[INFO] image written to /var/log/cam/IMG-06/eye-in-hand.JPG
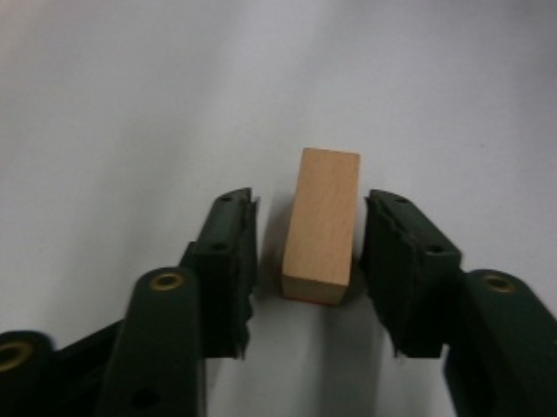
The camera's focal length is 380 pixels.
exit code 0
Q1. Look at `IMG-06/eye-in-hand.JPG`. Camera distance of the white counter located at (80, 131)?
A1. Approximately 13.4 cm.

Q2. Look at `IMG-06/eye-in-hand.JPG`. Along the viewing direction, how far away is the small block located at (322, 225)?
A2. Roughly 8.9 cm.

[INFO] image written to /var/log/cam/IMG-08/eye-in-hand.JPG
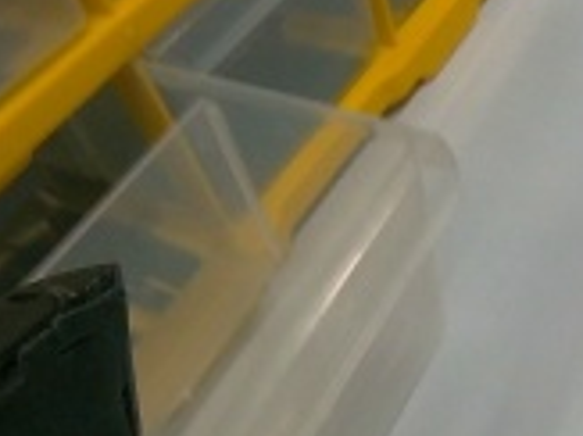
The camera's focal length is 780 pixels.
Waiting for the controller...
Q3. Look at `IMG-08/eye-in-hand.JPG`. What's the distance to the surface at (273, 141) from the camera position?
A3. Its depth is about 22.3 cm.

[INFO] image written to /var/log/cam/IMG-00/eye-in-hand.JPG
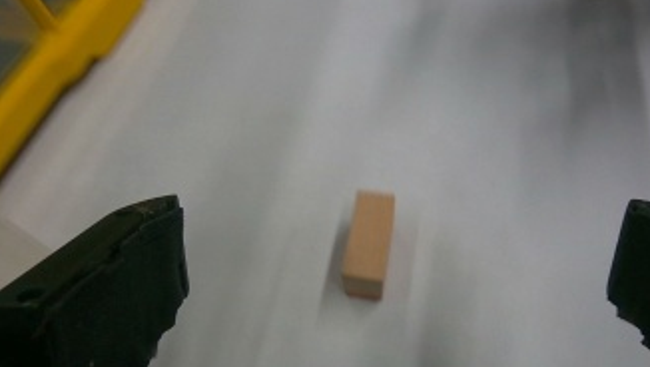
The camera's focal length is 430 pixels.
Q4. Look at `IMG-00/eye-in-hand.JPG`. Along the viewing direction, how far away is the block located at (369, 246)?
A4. Close to 15.5 cm.

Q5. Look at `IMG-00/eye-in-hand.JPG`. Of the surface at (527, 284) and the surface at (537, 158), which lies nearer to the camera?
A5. The surface at (527, 284) is closer to the camera.

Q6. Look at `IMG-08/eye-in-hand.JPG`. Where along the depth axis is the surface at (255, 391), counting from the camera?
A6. Roughly 15.5 cm.

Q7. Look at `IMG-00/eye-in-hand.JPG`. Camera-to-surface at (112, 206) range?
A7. The camera is 20.2 cm from the surface at (112, 206).

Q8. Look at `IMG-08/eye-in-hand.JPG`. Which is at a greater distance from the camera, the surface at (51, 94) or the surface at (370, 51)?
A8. That would be the surface at (370, 51).

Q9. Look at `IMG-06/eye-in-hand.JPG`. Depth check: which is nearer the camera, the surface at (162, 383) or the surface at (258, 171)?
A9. It's the surface at (162, 383).

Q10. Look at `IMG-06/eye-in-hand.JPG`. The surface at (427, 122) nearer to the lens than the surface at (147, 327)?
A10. No

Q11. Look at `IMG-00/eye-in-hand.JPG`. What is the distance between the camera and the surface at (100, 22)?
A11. Roughly 24.9 cm.

